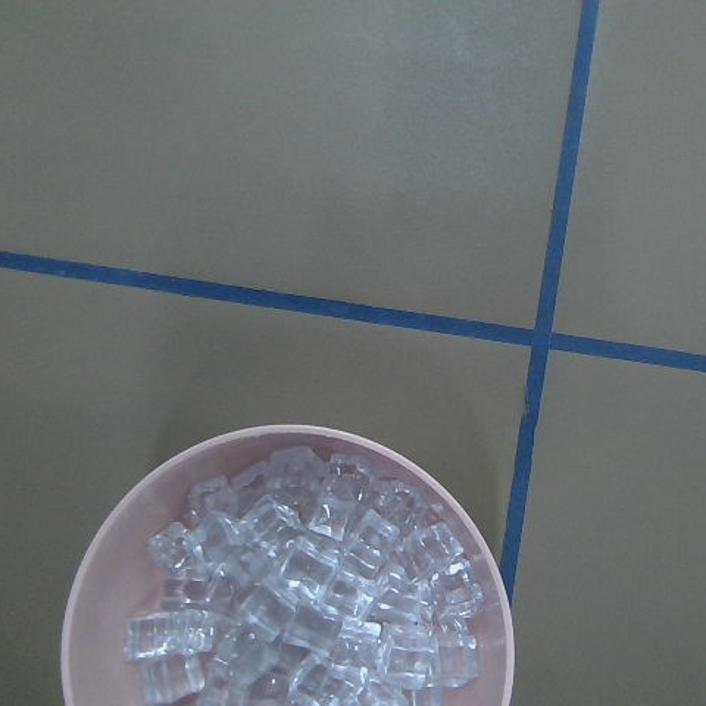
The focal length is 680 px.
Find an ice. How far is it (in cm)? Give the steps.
Pixel: (171, 677)
Opposite edges: (143, 684), (203, 672)
Size in the image = √((203 - 143)² + (684 - 672)²) = 61 px
True size ≈ 3.0 cm
Distance from the camera = focal length × true size / size in the image = 680 × 3.0 / 61 = 33.4 cm
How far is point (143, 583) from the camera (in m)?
0.351
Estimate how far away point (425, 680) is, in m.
0.337
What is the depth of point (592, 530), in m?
0.398
